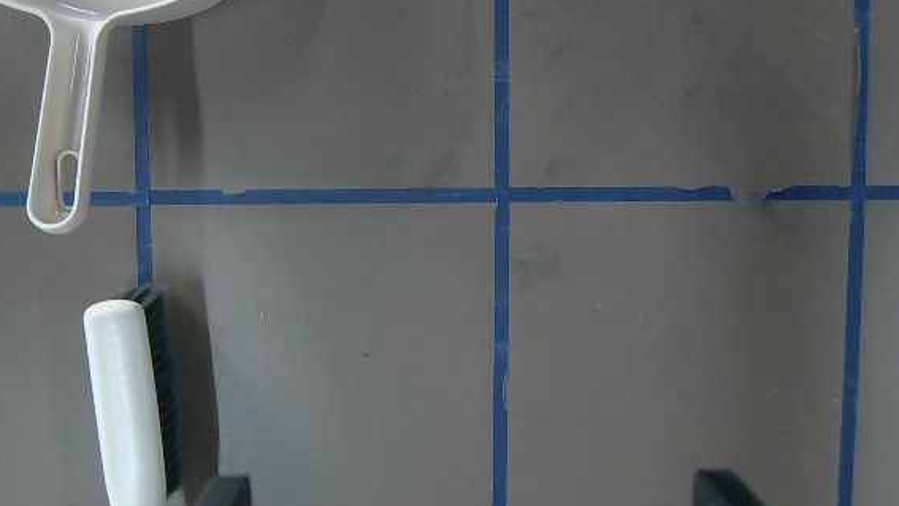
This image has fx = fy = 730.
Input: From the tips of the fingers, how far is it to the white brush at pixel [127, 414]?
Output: 36.1 centimeters
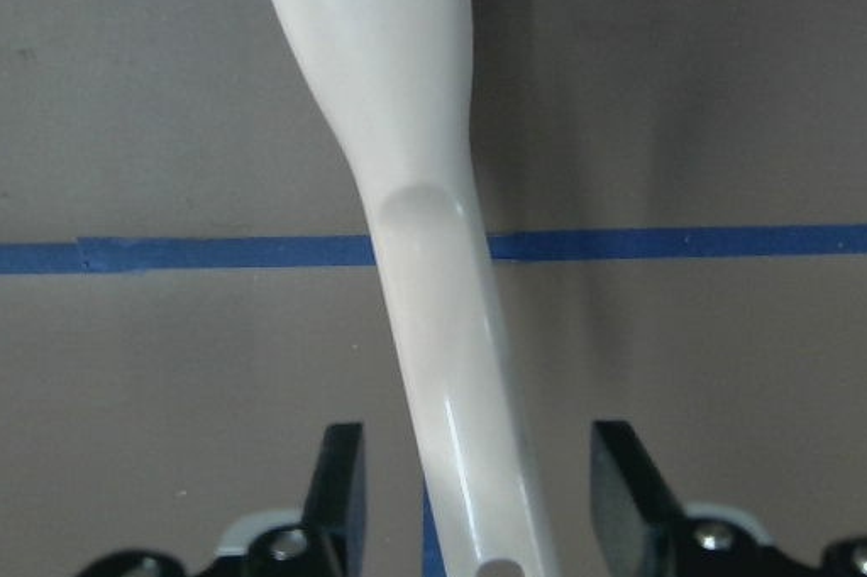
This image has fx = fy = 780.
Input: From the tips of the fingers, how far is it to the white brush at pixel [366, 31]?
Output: 9.1 centimeters
